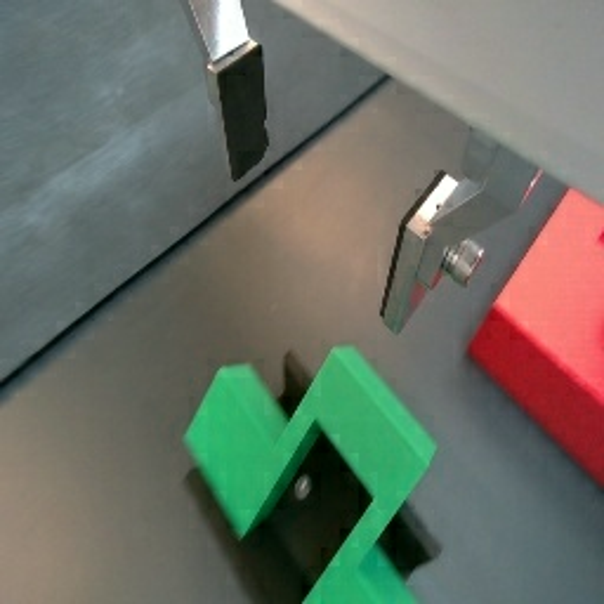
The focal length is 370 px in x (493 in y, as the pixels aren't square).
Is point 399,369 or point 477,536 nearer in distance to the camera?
point 477,536

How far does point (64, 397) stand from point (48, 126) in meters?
0.158

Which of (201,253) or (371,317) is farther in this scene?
(201,253)

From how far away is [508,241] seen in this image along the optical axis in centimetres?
34.2

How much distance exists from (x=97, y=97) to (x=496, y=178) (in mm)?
312

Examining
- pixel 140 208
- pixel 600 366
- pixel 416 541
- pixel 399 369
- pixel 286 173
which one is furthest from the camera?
pixel 286 173

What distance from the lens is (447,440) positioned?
0.870ft

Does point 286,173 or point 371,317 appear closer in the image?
point 371,317

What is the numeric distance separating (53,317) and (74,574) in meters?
0.144

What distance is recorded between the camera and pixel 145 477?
254 mm

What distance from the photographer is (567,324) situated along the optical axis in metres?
0.243

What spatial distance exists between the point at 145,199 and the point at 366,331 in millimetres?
207

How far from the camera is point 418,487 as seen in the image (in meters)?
0.252

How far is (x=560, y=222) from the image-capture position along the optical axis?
280mm

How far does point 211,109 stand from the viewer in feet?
1.115

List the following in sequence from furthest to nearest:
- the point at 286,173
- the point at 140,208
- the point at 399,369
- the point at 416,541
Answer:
the point at 286,173 → the point at 140,208 → the point at 399,369 → the point at 416,541

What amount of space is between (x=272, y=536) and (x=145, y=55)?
303 millimetres

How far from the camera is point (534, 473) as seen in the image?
25.5 cm

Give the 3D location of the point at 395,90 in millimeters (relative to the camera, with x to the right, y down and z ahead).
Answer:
(119, -189, 437)

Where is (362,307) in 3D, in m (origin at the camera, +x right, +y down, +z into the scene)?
(0.056, 0.004, 0.312)

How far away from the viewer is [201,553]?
23.5cm

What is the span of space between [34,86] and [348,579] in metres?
0.333

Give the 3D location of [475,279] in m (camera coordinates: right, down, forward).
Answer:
(0.159, -0.015, 0.324)
